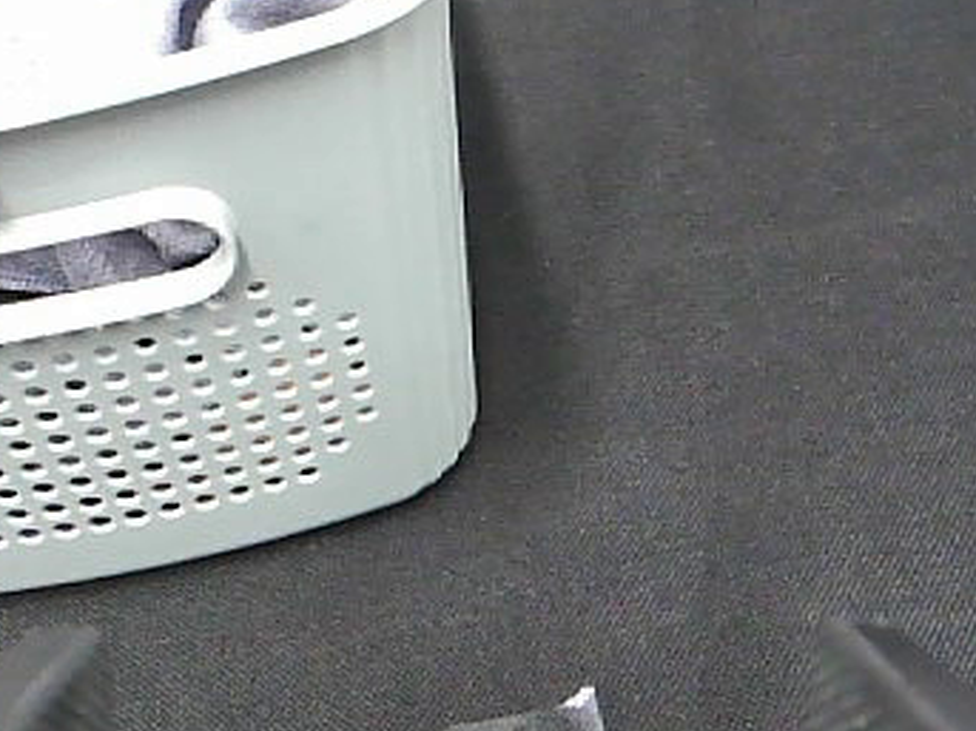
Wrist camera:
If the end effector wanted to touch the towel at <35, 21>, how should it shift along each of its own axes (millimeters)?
left: 122 mm, then up: 16 mm, then forward: 336 mm
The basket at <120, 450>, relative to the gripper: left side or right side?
left
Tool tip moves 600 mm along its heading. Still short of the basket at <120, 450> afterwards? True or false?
false
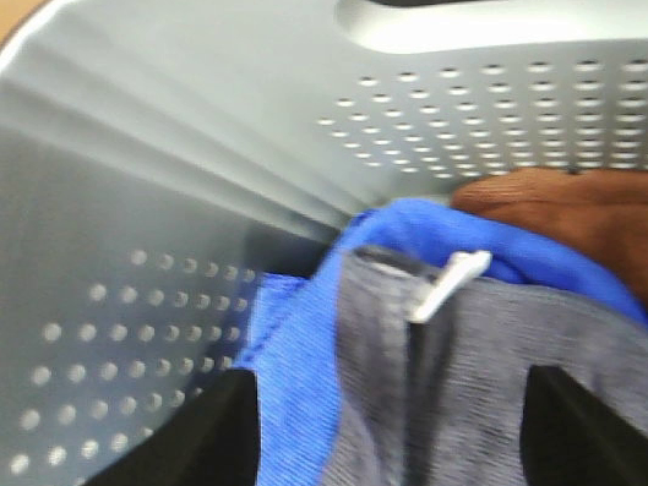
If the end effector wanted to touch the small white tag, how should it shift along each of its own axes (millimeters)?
right: 15 mm, then up: 13 mm, then forward: 35 mm
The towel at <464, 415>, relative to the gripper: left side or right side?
right
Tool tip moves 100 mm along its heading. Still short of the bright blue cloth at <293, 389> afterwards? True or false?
false
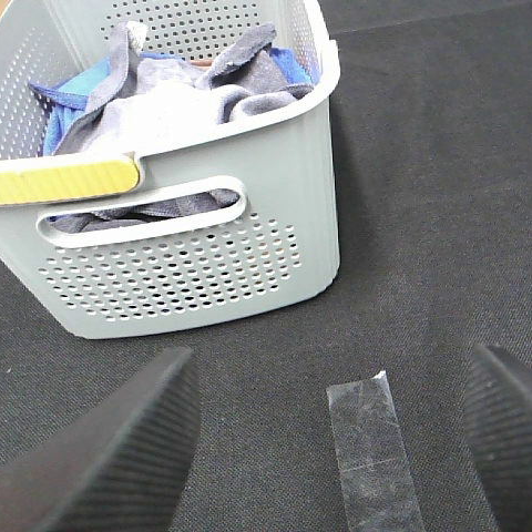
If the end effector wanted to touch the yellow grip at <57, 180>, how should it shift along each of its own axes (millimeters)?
left: 138 mm, then up: 2 mm, then forward: 177 mm
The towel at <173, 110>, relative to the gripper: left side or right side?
left
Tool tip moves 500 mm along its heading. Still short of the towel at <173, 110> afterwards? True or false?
false
